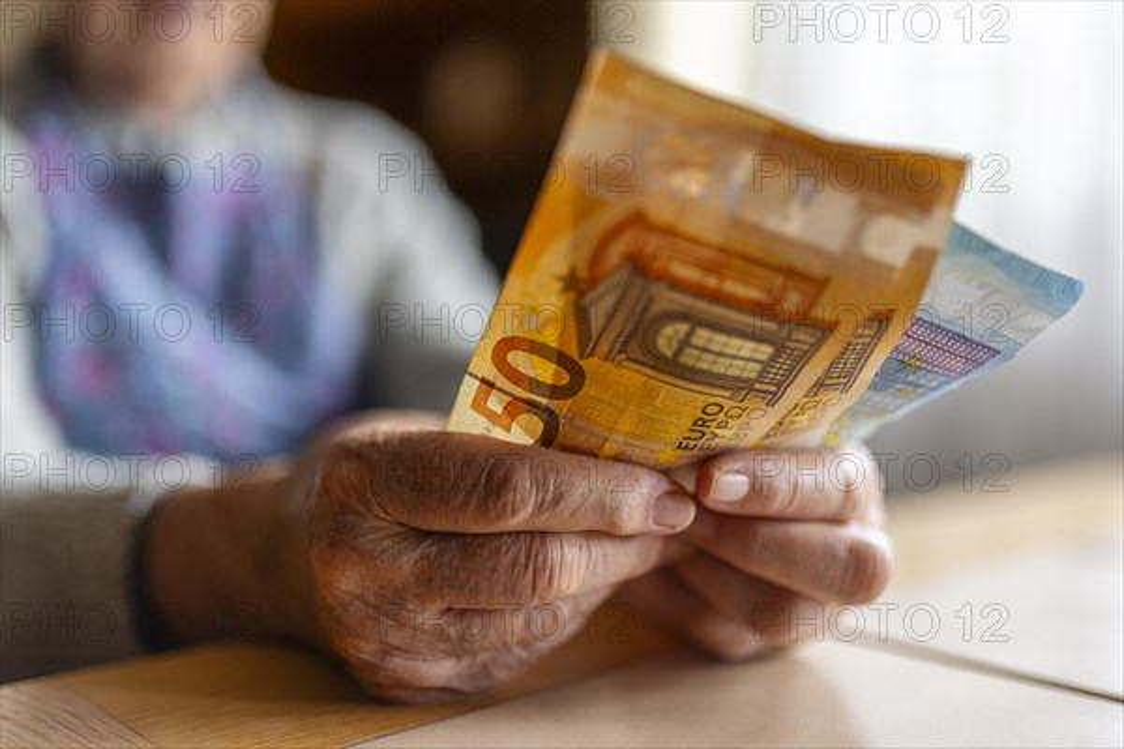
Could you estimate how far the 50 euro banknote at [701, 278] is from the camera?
0.321 meters
